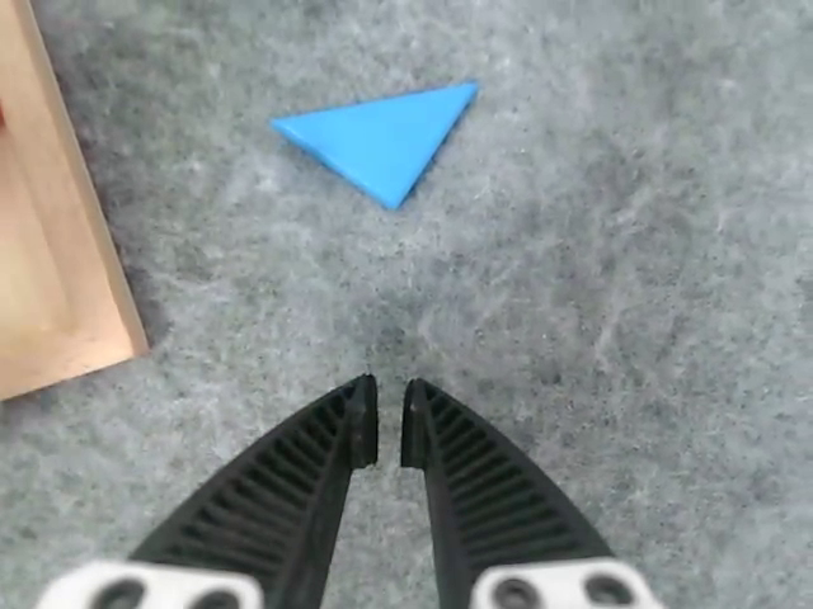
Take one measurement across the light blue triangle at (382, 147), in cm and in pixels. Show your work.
Actual size ≈ 2.5 cm
Opposite edges: (373, 100), (394, 209)
Apparent size = sqrt((394 - 373)^2 + (209 - 100)^2) = 111 px
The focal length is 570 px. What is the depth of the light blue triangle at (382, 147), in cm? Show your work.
Distance from the camera = focal length * actual size / apparent size = 570 * 2.5 / 111 = 12.8 cm
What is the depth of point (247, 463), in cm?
9.7
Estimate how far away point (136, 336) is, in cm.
13.1
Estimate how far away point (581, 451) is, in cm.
14.8
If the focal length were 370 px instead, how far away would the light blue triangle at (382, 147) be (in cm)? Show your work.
Distance from the camera = focal length * actual size / apparent size = 370 * 2.5 / 111 = 8.3 cm
